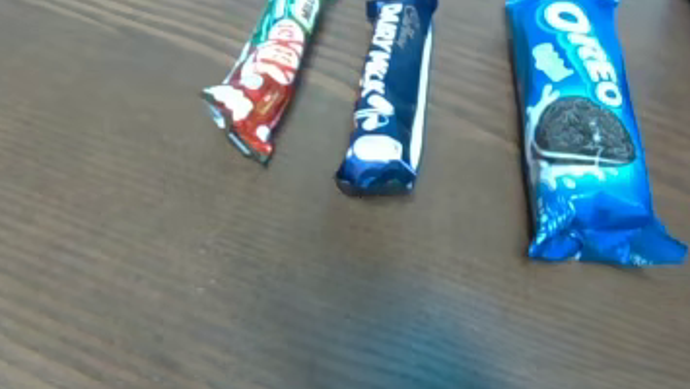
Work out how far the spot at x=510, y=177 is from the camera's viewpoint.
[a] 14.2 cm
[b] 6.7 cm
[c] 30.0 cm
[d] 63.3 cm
[c]
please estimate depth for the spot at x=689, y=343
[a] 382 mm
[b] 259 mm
[b]
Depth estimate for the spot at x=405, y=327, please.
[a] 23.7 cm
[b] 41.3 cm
[a]
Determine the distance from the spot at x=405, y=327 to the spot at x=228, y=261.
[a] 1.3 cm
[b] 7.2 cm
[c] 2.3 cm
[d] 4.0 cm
[b]
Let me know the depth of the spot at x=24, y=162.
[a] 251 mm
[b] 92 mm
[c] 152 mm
[a]
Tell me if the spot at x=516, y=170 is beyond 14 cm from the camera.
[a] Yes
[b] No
[a]
